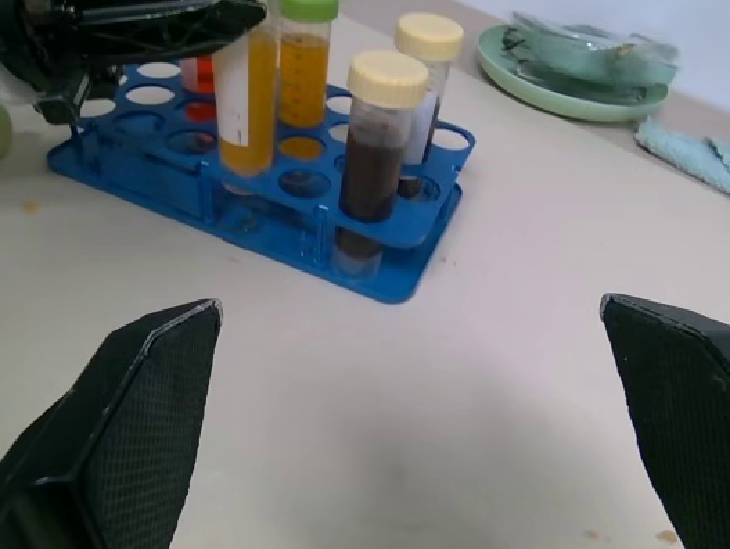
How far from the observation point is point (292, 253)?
308 mm

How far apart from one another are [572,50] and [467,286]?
0.976 ft

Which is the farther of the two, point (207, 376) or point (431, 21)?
point (431, 21)

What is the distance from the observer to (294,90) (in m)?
0.318

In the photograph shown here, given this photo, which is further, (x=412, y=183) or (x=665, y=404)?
(x=412, y=183)

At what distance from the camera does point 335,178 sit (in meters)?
0.293

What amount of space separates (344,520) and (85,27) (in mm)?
217

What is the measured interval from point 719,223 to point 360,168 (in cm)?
31.4

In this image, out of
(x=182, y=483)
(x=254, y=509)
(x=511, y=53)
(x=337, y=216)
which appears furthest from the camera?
(x=511, y=53)

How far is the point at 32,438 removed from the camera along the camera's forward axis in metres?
0.059

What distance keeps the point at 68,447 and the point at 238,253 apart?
0.258 metres

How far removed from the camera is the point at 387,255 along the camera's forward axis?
31.7cm

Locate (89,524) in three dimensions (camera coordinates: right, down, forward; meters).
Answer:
(-0.029, 0.027, 0.057)

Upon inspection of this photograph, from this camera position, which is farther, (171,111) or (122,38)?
(171,111)

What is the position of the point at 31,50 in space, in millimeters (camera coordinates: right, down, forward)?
(-131, -88, 212)

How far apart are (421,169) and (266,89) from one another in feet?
0.334

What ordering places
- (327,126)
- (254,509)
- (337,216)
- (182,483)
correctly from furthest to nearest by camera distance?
1. (327,126)
2. (337,216)
3. (254,509)
4. (182,483)

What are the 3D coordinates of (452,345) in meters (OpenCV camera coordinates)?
(0.045, 0.037, 0.283)

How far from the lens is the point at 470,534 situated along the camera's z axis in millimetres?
211

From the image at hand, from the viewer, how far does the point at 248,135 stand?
0.266 metres

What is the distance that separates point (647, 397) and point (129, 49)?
0.740 ft

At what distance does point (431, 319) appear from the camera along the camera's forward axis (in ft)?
0.967

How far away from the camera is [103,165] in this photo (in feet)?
1.035
